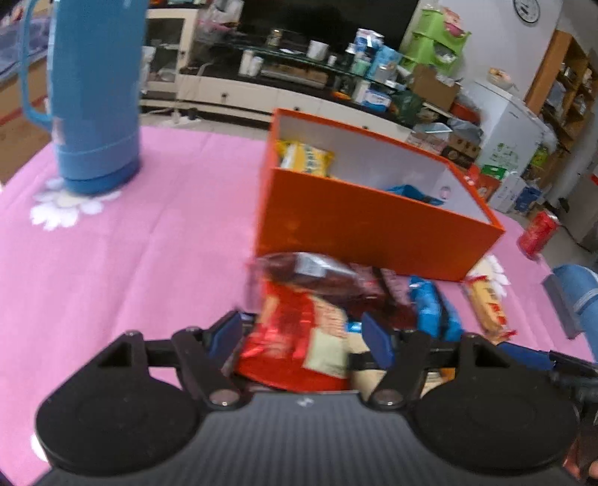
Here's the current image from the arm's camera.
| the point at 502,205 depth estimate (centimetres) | 182.6 |
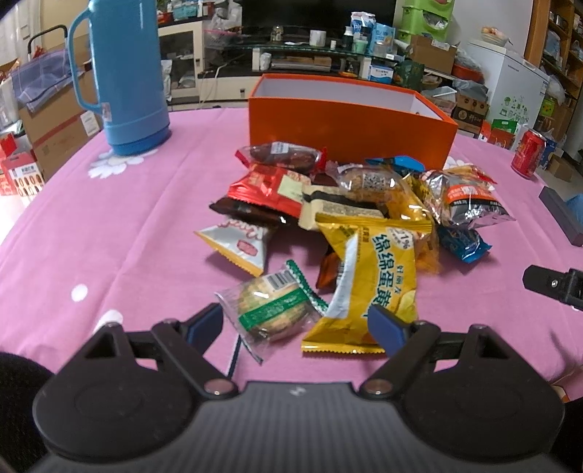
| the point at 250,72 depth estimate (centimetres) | 140.3 |
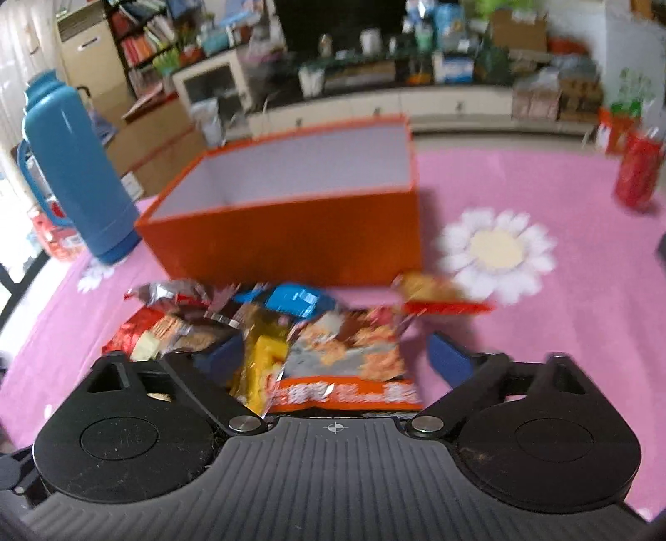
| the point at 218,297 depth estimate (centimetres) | 28.0 |
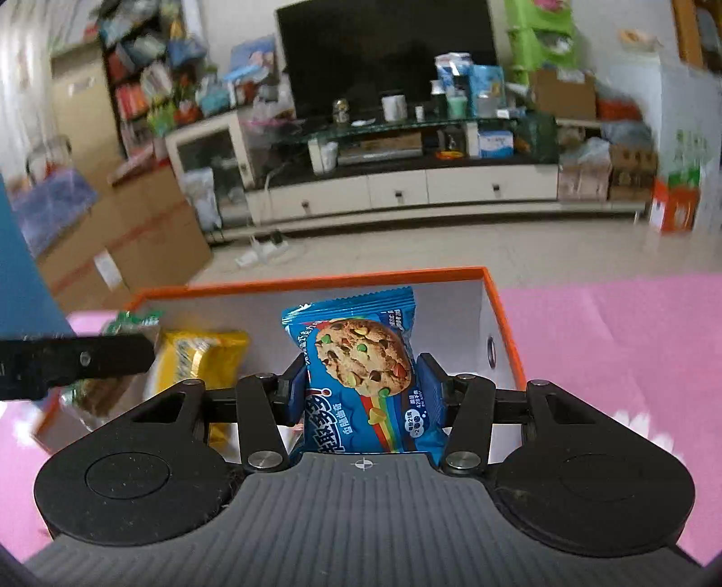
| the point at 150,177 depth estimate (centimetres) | 121.8 |
